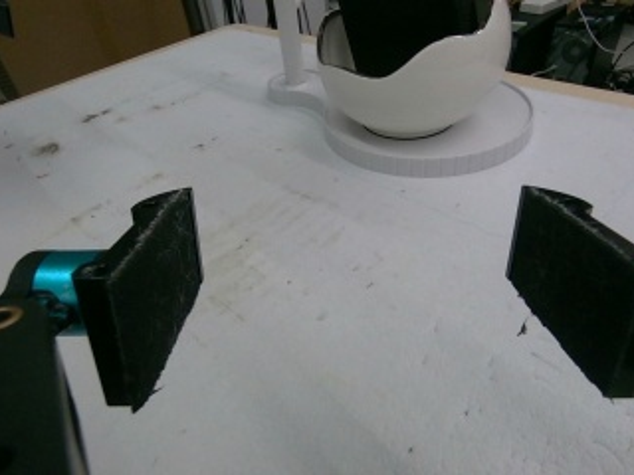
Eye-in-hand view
The surface at (26, 248): less than 0.5 metres from camera?
Yes
Find the distance between the cup seen at (417, 90) and the camera. Round it.
0.27 metres
Is the surface at (123, 210) further away from the camera than the surface at (48, 179)?
No
